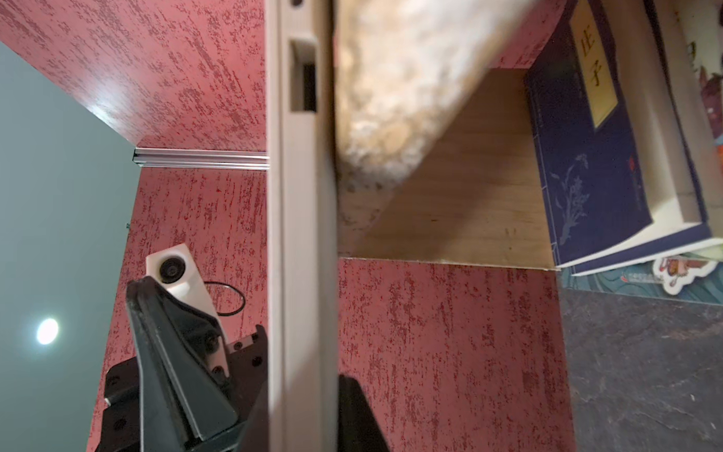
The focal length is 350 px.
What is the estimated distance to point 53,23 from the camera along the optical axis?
0.405 m

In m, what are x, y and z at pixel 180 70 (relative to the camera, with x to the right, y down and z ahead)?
(-0.294, -0.235, 0.516)

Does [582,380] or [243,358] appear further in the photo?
[582,380]

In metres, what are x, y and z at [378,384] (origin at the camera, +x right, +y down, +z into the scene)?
(0.028, 0.296, 0.746)

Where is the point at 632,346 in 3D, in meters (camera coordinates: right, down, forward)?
(0.380, 0.158, 0.582)

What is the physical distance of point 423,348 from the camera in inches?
30.38

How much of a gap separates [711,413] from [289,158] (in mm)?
614

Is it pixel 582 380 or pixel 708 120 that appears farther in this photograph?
pixel 582 380

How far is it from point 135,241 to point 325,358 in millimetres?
900

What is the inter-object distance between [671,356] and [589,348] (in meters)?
0.149

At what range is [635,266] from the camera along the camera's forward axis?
27.7 centimetres

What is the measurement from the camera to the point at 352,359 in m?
0.750

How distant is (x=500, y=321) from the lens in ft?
2.629

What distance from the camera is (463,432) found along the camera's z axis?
745mm

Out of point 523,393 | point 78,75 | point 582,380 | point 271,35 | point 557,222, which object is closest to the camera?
point 271,35

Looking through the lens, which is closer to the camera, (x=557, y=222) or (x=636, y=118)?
(x=636, y=118)

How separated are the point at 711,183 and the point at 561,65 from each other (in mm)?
144

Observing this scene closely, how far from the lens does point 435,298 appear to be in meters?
0.799

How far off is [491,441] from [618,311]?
332mm

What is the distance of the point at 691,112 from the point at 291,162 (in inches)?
9.91

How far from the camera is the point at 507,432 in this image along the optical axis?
0.755 meters

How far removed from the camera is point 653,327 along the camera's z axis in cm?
54.8

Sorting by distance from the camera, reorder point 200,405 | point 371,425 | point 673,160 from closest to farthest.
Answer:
point 371,425, point 200,405, point 673,160
